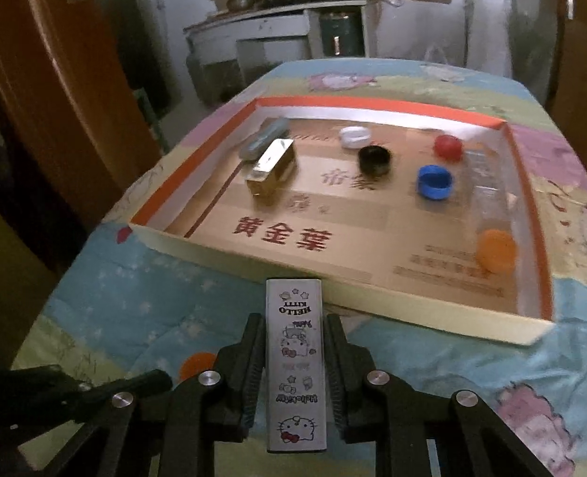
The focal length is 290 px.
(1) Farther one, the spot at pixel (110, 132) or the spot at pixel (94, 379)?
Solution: the spot at pixel (110, 132)
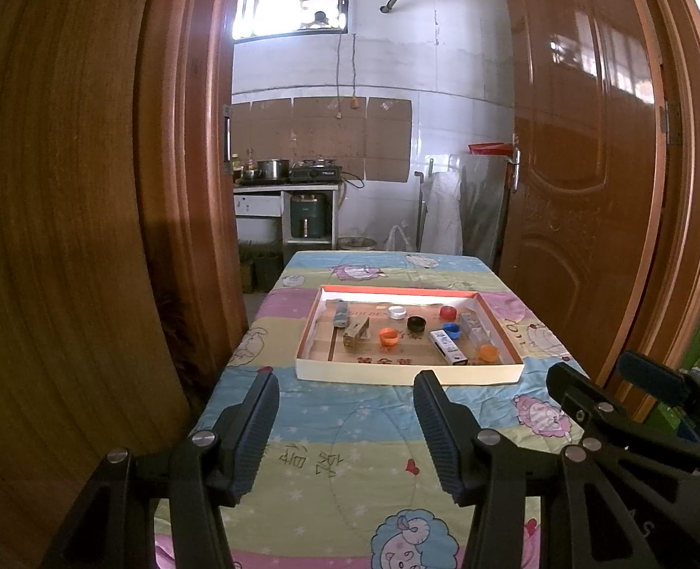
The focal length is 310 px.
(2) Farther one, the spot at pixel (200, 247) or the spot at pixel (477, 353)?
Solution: the spot at pixel (477, 353)
